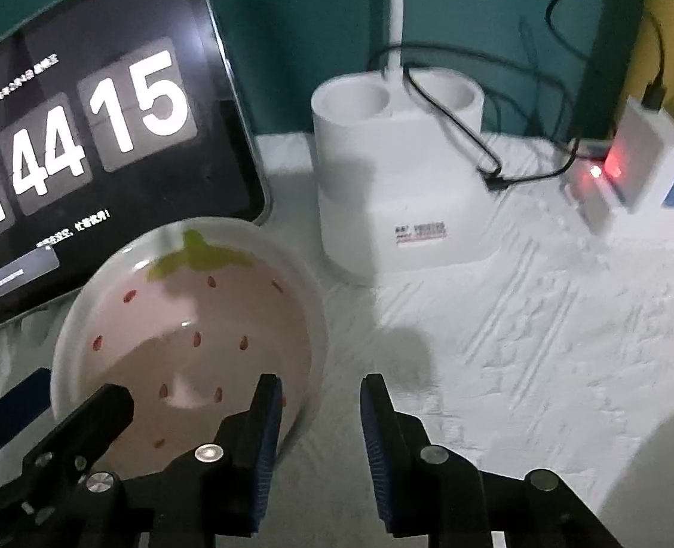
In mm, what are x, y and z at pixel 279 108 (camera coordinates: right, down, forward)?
(-42, -124, 254)

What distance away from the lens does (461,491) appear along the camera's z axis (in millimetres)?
63

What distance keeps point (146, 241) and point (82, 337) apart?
0.176 ft

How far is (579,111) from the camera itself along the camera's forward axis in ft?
0.694

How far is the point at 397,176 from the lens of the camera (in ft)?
0.605

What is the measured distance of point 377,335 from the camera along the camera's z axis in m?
0.173

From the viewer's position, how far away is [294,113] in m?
0.253

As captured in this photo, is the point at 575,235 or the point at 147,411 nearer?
the point at 147,411

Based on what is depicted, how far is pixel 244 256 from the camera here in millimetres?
153

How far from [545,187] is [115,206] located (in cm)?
26.9

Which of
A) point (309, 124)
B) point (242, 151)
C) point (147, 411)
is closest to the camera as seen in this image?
point (147, 411)

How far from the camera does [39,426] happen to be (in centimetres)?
15.4

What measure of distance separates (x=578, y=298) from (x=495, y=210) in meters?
0.072

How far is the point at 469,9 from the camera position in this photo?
16.1 cm

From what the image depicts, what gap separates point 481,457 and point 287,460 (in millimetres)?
85

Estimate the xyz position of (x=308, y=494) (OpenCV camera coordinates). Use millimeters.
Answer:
(-11, 93, 135)

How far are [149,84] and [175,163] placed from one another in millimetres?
48

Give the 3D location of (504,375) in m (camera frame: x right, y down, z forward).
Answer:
(0.078, 0.046, 0.155)

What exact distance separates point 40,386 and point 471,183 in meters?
0.259

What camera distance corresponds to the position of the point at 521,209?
0.207m

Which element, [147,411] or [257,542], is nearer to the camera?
[257,542]

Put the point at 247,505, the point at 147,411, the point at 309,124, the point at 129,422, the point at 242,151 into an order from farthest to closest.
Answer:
the point at 309,124 → the point at 242,151 → the point at 147,411 → the point at 129,422 → the point at 247,505
